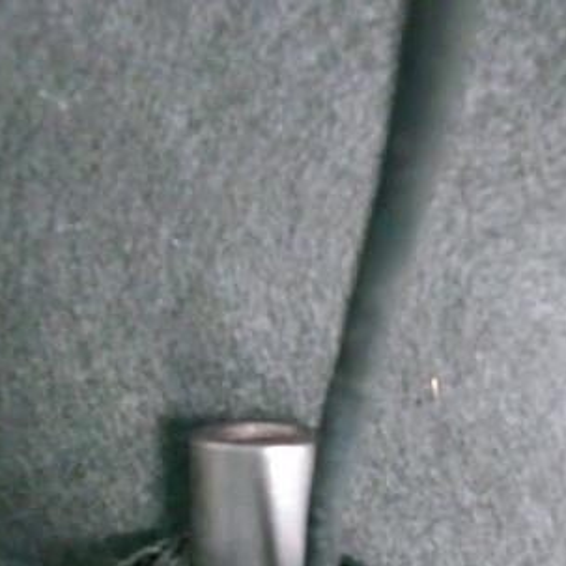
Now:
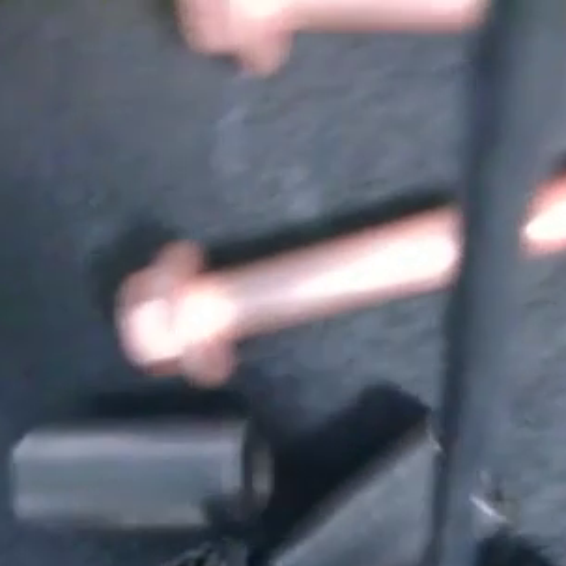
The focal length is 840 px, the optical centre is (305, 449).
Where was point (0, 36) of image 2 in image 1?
out of view
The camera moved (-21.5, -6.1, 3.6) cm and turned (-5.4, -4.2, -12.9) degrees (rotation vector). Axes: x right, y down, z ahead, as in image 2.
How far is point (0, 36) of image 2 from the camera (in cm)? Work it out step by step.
In image 1: out of view, so can't triangulate
Depth ≈ 12.0 cm
